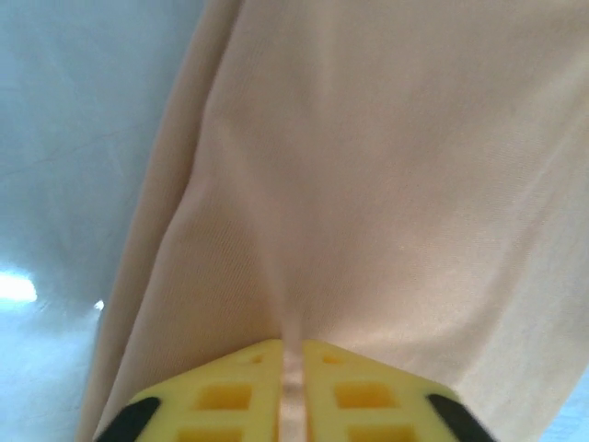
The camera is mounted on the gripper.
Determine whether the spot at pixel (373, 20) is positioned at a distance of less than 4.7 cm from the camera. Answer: no
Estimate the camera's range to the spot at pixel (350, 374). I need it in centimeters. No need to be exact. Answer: around 7 cm
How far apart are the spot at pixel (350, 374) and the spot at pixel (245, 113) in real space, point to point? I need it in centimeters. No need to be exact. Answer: around 6 cm
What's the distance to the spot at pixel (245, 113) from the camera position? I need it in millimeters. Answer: around 75 mm
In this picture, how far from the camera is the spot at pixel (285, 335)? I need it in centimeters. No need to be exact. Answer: around 10 cm
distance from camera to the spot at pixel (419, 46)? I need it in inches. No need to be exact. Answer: around 3 in
